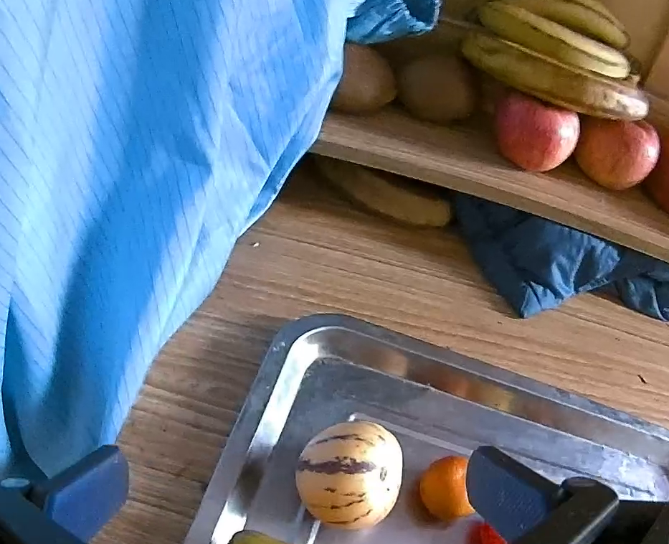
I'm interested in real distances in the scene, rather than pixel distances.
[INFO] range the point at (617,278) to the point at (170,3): 35.3 centimetres.
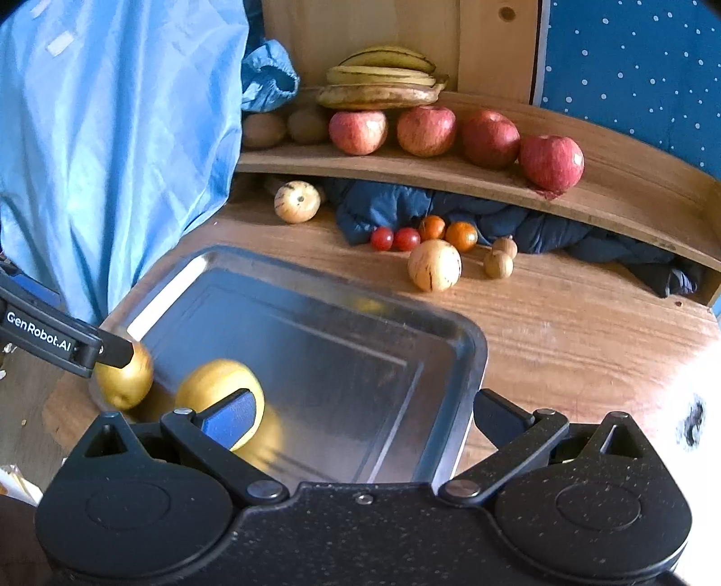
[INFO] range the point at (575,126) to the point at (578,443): 37.5 centimetres.
